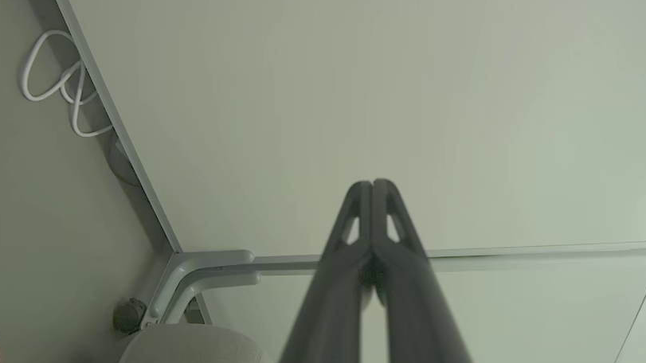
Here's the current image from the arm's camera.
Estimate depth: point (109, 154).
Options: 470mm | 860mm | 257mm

860mm

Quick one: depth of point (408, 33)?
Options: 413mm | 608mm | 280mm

608mm

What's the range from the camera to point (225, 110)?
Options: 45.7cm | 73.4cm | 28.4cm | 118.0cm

73.4cm

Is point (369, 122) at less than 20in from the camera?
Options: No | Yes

No

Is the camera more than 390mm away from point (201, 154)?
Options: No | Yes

Yes

